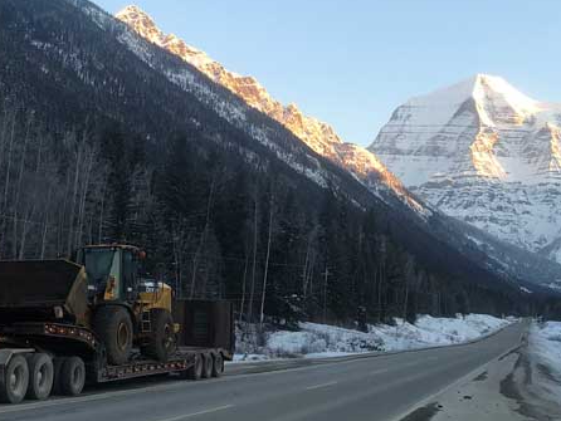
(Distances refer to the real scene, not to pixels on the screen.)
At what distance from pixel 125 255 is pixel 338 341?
47.5 metres

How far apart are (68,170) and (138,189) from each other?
21.5ft

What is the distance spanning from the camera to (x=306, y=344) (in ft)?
193

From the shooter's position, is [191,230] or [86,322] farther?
[191,230]

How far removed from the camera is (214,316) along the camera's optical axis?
1084 inches

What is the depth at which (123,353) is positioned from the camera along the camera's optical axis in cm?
2143

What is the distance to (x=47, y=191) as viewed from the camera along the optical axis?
2271 inches

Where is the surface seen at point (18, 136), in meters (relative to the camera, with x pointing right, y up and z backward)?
(-21.31, 6.07, -68.99)

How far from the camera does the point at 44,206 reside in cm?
5708

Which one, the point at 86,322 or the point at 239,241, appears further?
the point at 239,241

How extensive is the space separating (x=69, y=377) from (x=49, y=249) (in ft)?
128

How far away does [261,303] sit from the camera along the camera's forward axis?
249ft

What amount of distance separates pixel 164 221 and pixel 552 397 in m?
50.2

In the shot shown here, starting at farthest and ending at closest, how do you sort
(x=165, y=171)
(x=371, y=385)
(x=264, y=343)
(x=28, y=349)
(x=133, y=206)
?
(x=165, y=171) → (x=133, y=206) → (x=264, y=343) → (x=371, y=385) → (x=28, y=349)

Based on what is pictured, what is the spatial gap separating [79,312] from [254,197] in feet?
194

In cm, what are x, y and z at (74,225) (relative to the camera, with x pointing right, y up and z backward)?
(-1470, -104, -6103)

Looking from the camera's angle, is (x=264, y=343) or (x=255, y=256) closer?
(x=264, y=343)

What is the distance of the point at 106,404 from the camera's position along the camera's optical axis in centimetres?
1786

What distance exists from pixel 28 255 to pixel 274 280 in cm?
2531

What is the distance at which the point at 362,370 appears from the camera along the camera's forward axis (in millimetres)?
33415

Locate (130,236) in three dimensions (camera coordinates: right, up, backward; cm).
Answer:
(-1113, -191, -6322)

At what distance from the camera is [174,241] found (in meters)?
70.2

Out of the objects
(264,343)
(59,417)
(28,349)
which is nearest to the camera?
(59,417)
